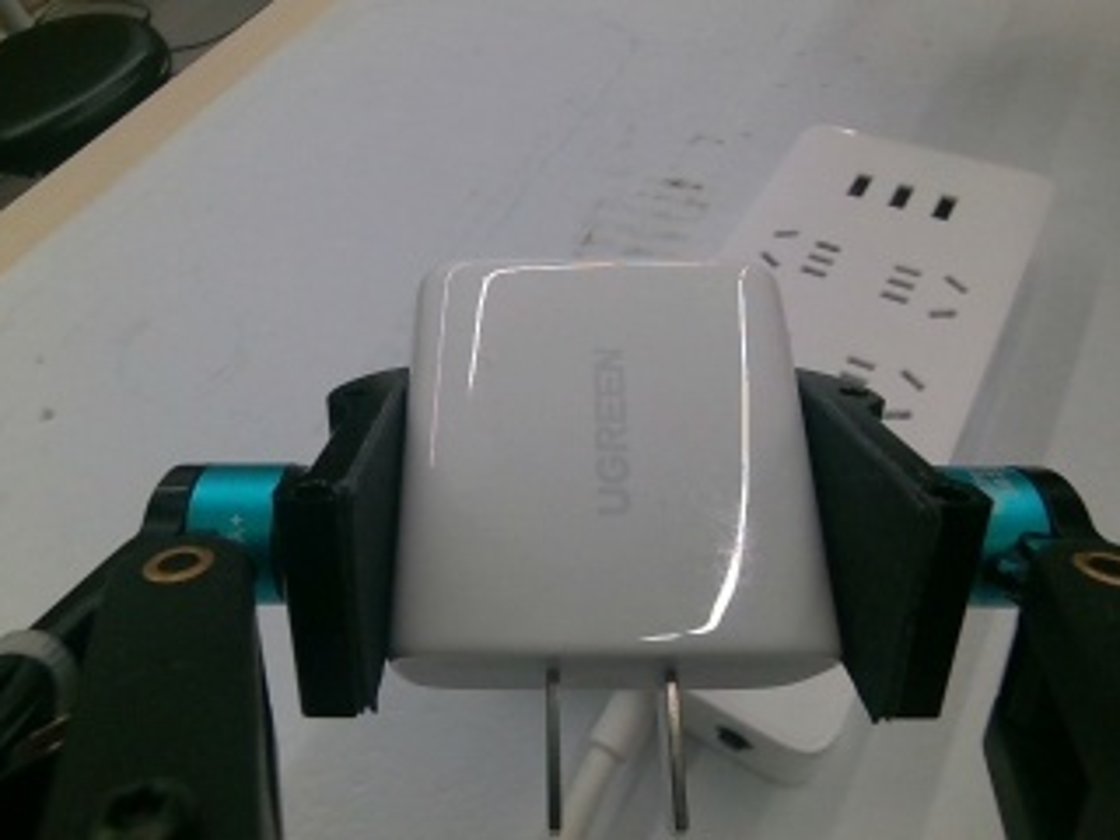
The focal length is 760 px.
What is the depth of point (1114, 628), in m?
0.06
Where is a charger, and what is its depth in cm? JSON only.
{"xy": [607, 554], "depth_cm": 8.8}
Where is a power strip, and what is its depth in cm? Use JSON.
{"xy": [890, 229], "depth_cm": 24.8}
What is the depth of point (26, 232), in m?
0.38
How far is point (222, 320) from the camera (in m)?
0.31
